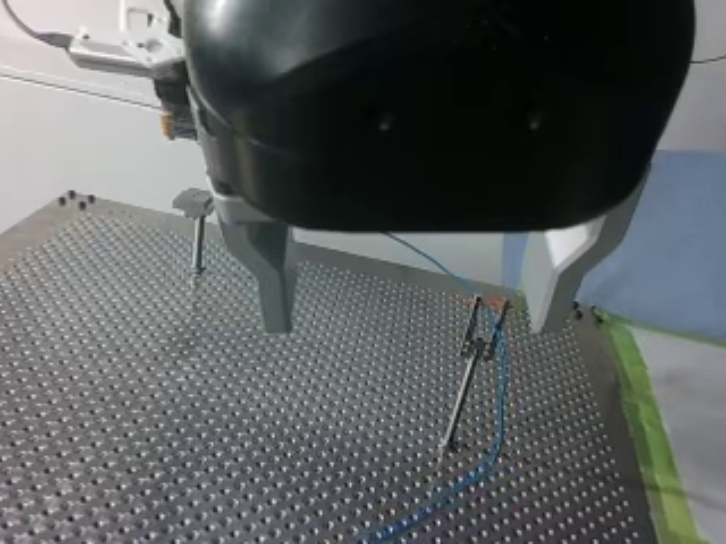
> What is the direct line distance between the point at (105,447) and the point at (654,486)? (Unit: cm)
About 52.2 cm.
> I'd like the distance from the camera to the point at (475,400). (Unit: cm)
Roughly 75.7 cm.
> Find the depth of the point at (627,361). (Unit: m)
It's about 0.904 m away.
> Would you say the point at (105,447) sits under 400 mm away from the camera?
No.
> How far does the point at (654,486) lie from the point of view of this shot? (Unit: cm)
The camera is 68.1 cm from the point at (654,486).
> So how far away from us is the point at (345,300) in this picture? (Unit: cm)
90.9 cm, roughly.
